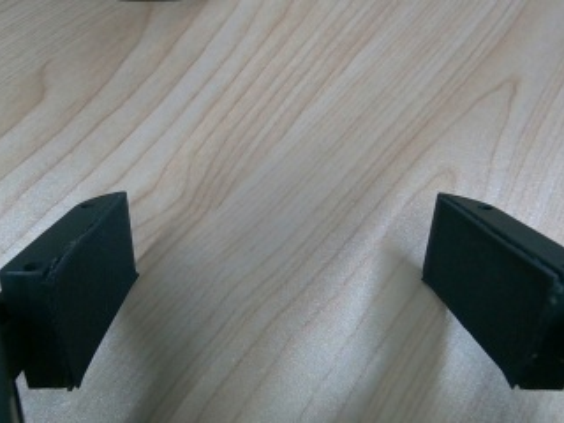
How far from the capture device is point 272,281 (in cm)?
10.0

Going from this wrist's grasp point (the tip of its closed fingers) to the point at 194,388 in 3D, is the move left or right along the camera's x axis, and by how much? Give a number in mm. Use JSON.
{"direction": "left", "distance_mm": 21}

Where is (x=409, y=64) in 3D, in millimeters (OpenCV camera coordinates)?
(45, -53, 140)

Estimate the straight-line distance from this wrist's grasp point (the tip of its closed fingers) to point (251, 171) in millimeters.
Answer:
21

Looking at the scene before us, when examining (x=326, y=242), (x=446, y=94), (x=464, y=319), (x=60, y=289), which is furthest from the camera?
(x=446, y=94)

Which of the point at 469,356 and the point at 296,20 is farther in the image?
the point at 296,20

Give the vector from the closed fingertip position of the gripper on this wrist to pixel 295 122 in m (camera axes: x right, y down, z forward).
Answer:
(0.003, -0.035, 0.011)

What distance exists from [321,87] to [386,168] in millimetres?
37

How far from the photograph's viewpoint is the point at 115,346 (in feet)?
0.29

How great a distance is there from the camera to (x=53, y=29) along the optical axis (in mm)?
136

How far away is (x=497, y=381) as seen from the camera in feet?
0.31

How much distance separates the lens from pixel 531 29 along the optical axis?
0.502 feet

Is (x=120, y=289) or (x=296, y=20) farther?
(x=296, y=20)

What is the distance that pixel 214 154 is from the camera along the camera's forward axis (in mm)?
117

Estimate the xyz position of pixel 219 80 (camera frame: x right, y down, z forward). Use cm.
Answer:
(-2.2, -4.5, 13.0)

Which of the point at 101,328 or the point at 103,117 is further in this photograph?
the point at 103,117

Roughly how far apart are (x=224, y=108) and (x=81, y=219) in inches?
2.60

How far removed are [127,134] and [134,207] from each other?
0.087 ft

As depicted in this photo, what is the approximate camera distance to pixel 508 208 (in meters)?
0.12

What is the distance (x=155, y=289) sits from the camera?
9.7 centimetres

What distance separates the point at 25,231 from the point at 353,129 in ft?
0.34

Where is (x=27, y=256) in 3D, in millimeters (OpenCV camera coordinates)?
(-43, 8, 60)

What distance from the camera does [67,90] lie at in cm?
12.4

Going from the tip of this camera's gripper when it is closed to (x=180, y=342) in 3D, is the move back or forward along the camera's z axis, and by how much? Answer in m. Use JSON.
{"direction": "back", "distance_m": 0.021}

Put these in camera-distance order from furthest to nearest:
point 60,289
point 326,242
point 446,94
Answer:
point 446,94, point 326,242, point 60,289

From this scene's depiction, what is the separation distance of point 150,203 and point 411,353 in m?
0.08

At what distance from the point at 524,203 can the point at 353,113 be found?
0.06 m
